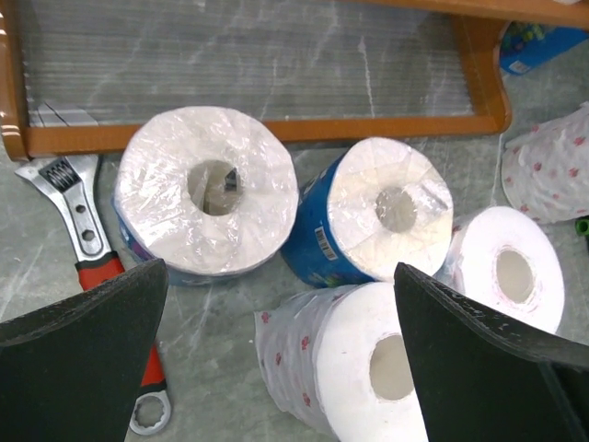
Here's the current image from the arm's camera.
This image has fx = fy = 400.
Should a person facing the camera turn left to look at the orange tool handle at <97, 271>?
no
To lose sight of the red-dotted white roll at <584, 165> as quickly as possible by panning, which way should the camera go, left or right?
left
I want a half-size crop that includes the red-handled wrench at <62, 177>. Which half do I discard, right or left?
right
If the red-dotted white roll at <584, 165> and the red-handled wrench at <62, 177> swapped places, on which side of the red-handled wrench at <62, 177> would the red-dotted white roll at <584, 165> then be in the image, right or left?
left
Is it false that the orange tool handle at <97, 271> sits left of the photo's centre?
no
